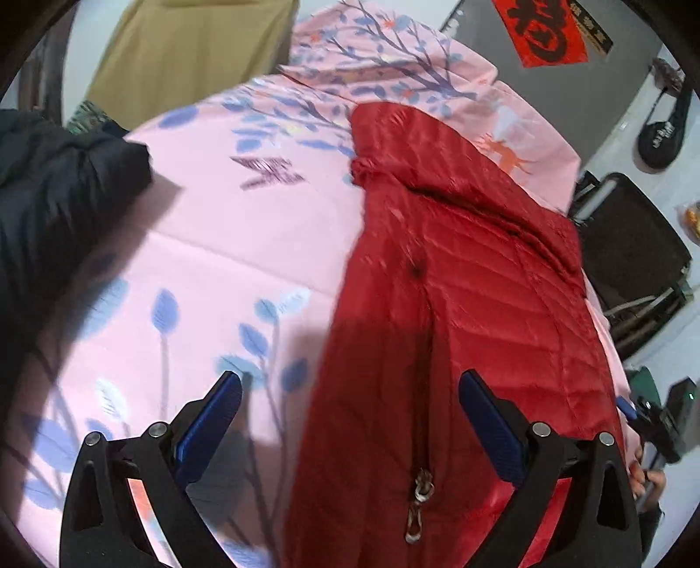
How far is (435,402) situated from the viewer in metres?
0.134

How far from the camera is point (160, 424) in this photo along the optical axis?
0.062 meters

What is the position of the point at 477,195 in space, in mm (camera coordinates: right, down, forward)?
(150, -120, 275)

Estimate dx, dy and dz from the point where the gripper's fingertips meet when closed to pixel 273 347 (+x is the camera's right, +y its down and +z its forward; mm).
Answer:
(-40, -8, 3)

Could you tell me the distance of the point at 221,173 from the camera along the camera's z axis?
19.9cm

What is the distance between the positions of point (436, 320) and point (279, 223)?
0.132m

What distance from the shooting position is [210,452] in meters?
0.071

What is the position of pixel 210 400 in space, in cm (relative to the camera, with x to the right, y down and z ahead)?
(-5.1, 3.7, 8.1)

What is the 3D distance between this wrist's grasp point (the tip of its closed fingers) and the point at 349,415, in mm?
26

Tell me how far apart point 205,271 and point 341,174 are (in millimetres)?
191

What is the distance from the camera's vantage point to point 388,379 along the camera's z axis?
131mm

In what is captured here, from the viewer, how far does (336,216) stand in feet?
0.723

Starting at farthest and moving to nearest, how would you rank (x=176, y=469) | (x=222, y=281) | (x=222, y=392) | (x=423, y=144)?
(x=423, y=144), (x=222, y=281), (x=222, y=392), (x=176, y=469)

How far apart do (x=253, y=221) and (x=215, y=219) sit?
0.096 ft

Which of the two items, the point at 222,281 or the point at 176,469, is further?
the point at 222,281

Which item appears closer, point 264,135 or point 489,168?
point 264,135

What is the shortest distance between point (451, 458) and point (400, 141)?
1.032 feet

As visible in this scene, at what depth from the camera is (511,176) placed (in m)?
0.640

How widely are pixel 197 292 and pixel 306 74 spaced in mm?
632

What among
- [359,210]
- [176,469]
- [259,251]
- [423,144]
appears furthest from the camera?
[423,144]

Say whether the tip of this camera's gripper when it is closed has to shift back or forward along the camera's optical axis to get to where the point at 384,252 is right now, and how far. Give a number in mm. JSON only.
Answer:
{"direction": "forward", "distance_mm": 40}

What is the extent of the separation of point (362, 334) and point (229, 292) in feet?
0.258

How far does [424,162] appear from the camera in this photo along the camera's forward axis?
26.7cm

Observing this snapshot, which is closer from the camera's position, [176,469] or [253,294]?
[176,469]

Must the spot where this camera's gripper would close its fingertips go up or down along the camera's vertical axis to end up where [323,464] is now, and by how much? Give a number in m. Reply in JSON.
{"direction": "down", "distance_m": 0.038}

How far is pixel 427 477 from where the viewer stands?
10.6 centimetres

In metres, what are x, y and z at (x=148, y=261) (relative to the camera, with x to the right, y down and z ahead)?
(-0.123, -0.022, 0.128)
